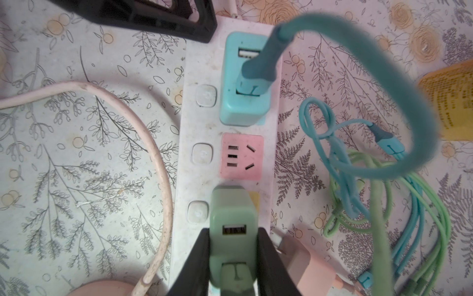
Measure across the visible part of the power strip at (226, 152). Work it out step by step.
True size: about 7.5 cm
Edges: (179, 149), (275, 156)
Size in pixels = sqrt((275 - 179)^2 + (156 - 149)^2) = 96 px
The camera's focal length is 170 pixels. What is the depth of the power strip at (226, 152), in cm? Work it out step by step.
Depth = focal length * true size / size in pixels = 170 * 7.5 / 96 = 13.3 cm
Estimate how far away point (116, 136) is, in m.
0.149
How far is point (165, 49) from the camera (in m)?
0.154
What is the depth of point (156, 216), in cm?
15.3
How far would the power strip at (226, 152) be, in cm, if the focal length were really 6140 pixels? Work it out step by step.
Depth = focal length * true size / size in pixels = 6140 * 7.5 / 96 = 479.7 cm
